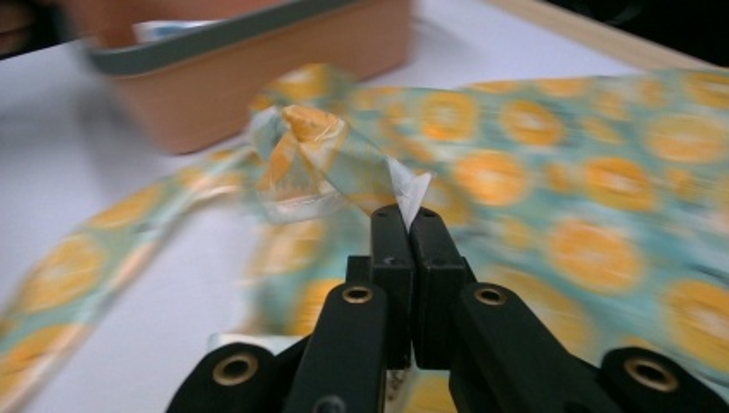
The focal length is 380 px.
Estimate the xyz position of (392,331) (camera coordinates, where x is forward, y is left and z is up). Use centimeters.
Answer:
(7.6, -0.6, -2.5)

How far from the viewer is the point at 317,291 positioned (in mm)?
205

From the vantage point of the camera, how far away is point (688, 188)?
235 mm

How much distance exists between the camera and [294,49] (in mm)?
277

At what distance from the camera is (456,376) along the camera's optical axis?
0.07 m

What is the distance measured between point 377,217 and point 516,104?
241mm

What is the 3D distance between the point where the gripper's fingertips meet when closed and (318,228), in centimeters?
12.1

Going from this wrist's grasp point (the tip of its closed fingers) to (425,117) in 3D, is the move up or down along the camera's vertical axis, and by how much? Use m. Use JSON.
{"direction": "up", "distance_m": 0.076}

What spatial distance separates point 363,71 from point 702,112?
0.26m

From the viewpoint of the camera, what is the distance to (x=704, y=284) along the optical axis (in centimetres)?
19.3

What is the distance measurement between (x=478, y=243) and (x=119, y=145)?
289 mm

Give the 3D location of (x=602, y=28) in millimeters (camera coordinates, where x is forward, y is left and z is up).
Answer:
(386, -249, 185)

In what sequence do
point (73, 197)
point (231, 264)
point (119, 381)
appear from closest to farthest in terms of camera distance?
point (119, 381), point (231, 264), point (73, 197)

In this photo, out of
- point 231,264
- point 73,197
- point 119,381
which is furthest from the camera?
point 73,197

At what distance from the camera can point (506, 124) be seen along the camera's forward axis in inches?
11.09

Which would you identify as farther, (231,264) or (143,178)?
(143,178)

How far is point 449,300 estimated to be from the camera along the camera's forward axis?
0.07 m

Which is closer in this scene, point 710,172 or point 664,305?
point 664,305

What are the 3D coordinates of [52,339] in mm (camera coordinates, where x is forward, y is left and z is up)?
(201, 169, -72)

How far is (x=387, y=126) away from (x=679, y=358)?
8.64 inches

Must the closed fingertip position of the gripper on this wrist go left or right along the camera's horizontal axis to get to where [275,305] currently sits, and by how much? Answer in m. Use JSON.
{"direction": "left", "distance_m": 0.056}

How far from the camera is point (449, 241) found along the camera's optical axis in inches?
3.31

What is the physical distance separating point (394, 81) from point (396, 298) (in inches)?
11.44

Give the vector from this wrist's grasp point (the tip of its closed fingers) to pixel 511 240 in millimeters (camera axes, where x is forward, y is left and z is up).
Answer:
(107, -78, -13)

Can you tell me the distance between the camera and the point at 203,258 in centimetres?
22.8

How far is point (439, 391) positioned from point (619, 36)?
0.40 m

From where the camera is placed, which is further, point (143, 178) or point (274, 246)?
point (143, 178)
